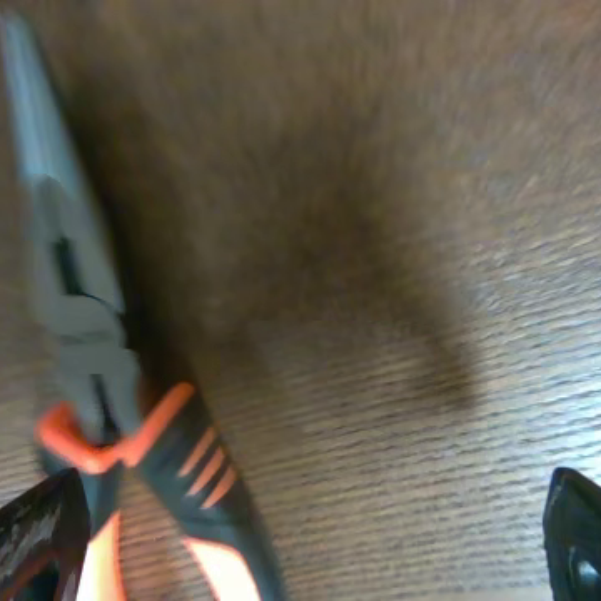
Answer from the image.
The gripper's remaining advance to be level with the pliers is fifteen millimetres.
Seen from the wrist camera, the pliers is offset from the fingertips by forty-five millimetres left.
